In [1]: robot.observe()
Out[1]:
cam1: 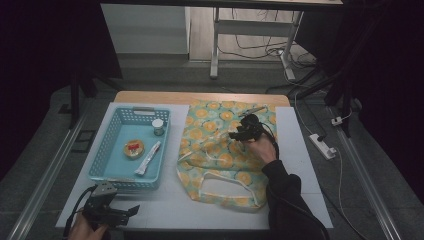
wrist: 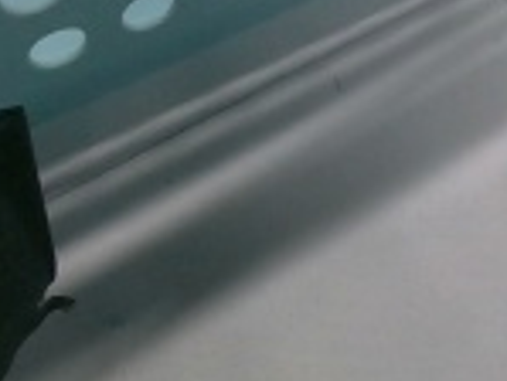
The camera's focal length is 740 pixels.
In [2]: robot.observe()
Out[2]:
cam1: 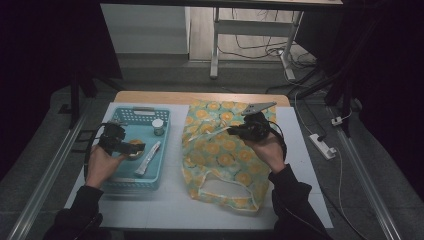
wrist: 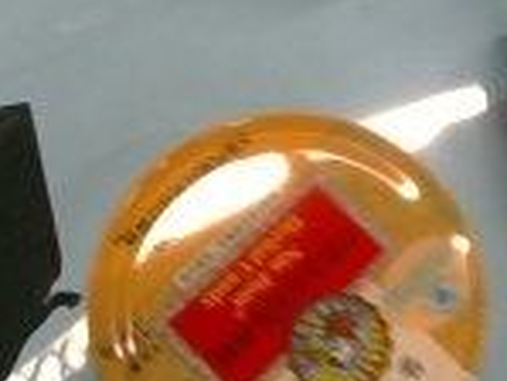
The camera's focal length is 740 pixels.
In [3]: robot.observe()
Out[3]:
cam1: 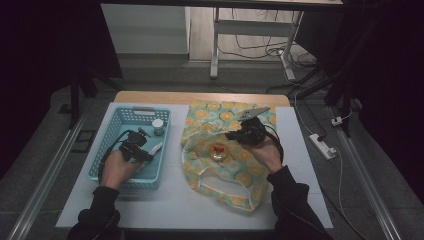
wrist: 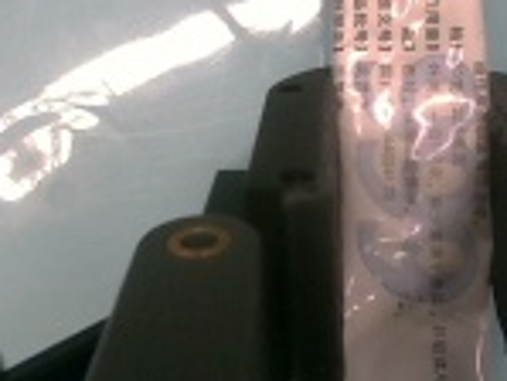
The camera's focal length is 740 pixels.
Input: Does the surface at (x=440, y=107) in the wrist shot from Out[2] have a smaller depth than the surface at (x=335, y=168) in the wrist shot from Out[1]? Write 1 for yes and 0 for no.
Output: 0
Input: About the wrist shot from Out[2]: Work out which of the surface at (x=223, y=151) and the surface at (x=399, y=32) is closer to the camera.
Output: The surface at (x=223, y=151)
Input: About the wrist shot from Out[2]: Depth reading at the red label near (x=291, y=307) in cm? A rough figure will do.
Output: About 13cm
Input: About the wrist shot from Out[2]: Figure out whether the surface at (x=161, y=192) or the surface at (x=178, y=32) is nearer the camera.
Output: The surface at (x=161, y=192)
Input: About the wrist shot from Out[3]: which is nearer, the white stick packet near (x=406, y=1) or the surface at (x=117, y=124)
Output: The white stick packet near (x=406, y=1)
